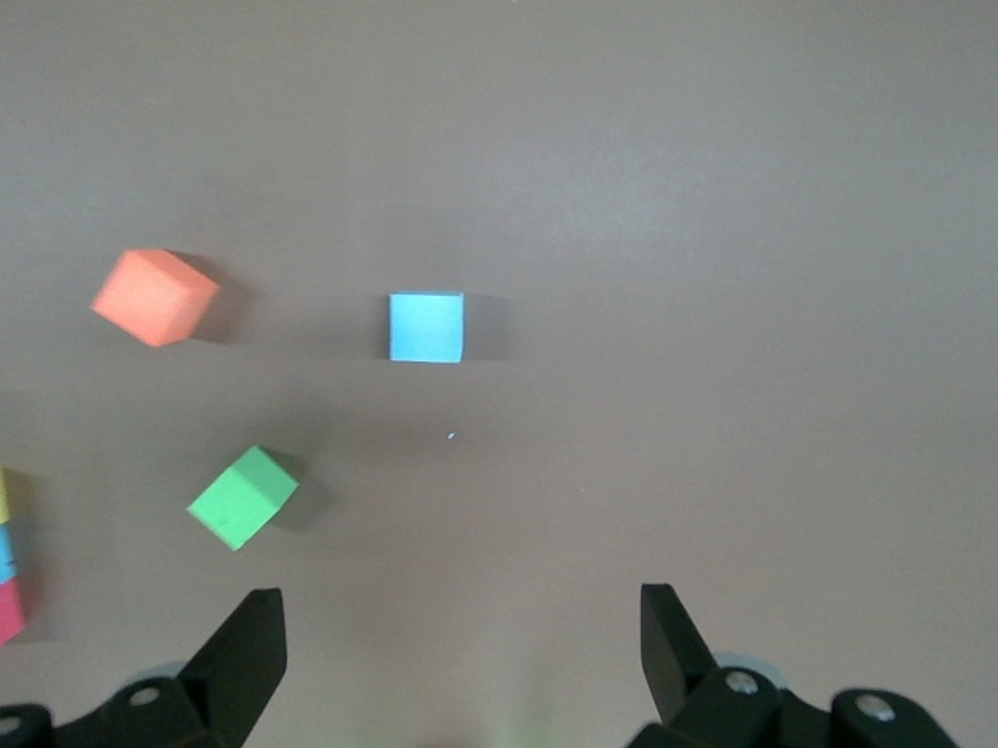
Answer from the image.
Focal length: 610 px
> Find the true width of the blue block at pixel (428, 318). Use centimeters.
about 6.2 centimeters
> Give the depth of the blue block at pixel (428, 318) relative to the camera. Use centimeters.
about 52.6 centimeters
